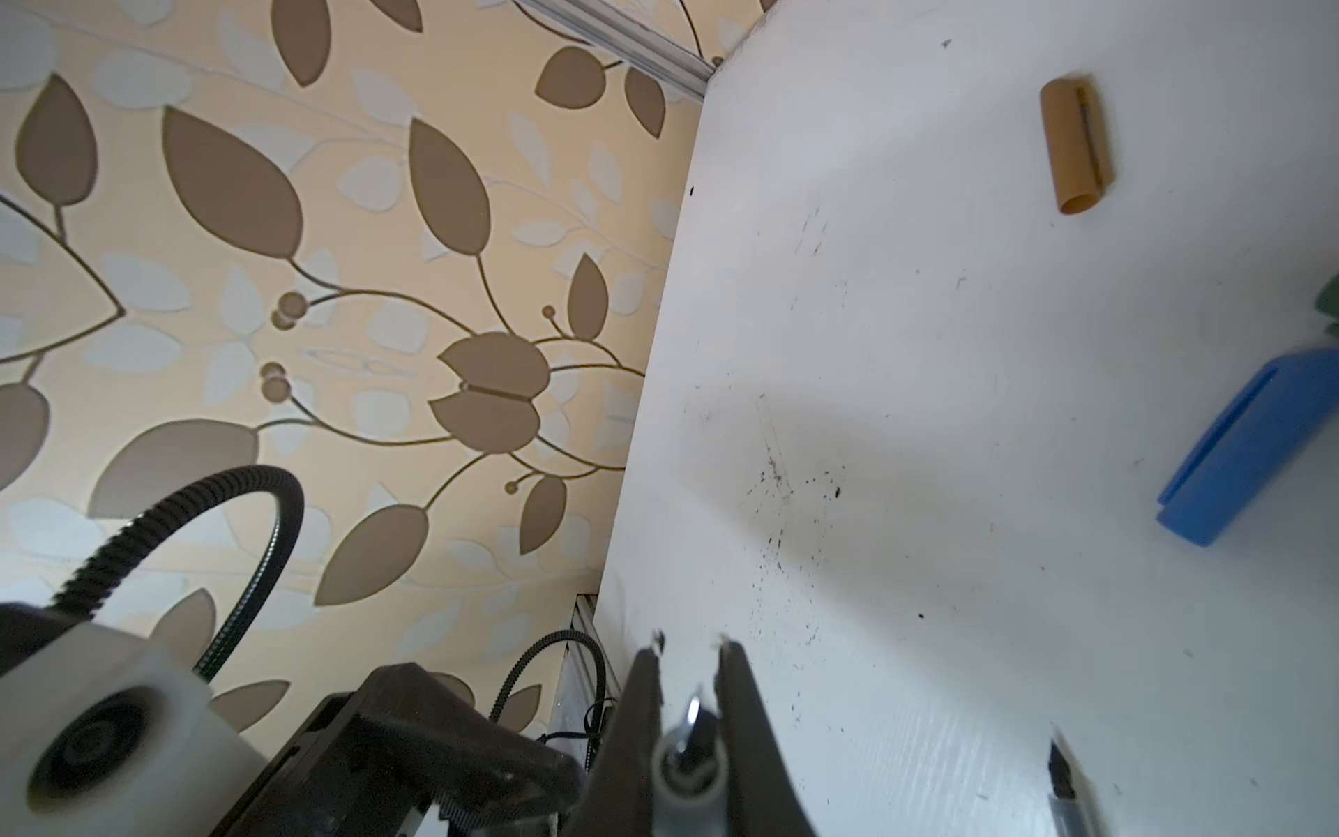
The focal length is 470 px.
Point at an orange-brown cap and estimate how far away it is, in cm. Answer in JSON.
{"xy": [1075, 144], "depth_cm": 18.8}
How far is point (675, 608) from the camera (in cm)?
43.6
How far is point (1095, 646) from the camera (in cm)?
16.2
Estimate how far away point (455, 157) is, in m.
0.58
